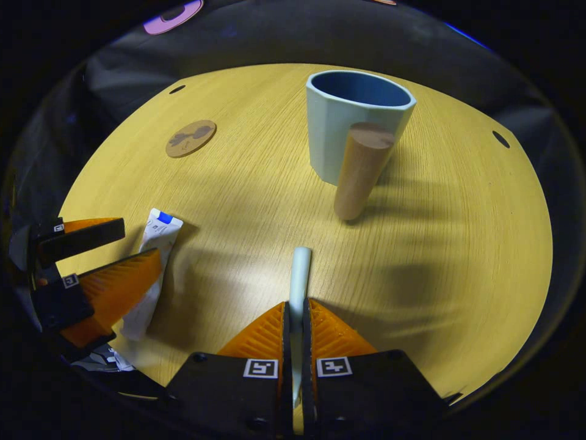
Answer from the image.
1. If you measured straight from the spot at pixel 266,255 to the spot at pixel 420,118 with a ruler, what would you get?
31.0 centimeters
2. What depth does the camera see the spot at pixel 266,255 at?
15.6 centimeters
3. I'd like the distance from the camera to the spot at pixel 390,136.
7.5 centimeters
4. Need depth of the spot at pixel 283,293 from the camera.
14.2 centimeters
